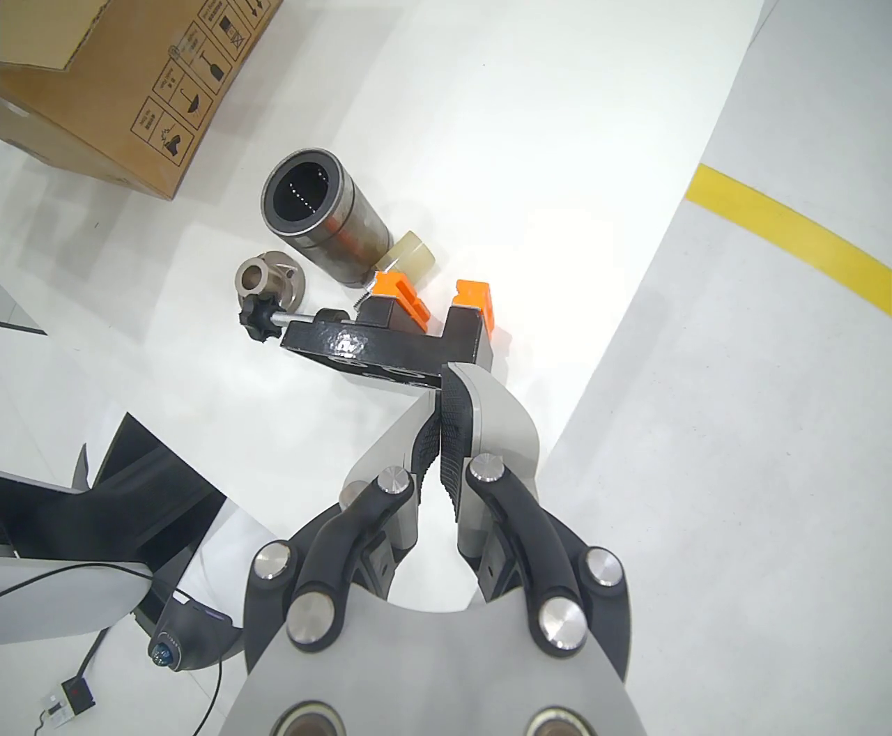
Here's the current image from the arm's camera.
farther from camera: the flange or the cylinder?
the flange
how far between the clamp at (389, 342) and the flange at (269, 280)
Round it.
13 cm
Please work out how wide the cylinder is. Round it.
5 cm
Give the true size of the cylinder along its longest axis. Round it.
8 cm
